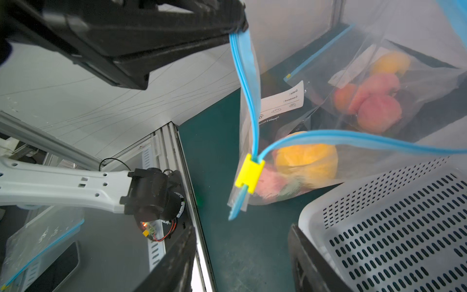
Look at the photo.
| measured depth of the white perforated basket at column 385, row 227 (cm) | 28.8 |
| gripper tip distance to the peach at column 380, row 112 (cm) | 39.2 |
| the white perforated basket horizontal offset from tool tip (cm) | right: 25.5 |
